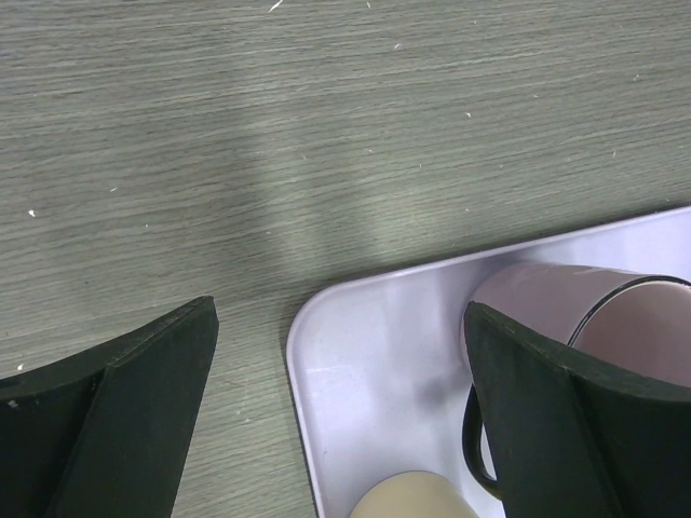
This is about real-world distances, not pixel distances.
How far is point column 217, row 188 from point column 629, row 153?
Answer:
About 251 millimeters
Let me know the depth of point column 629, row 153.
Answer:
About 264 millimeters
Work out how far point column 384, row 26 is from the camera's viewpoint.
Answer:
About 220 millimeters
depth of point column 28, row 352
Answer:
About 197 millimeters
depth from camera for point column 217, row 188
Answer:
About 209 millimeters
How far apart, point to point, are point column 384, row 26 and point column 585, row 377?
Answer:
About 203 millimeters
How far from the camera would you say point column 452, row 65 is?
Answer:
About 231 millimeters
So how far is point column 28, row 352 from point column 452, row 65?
Answer:
About 259 millimeters
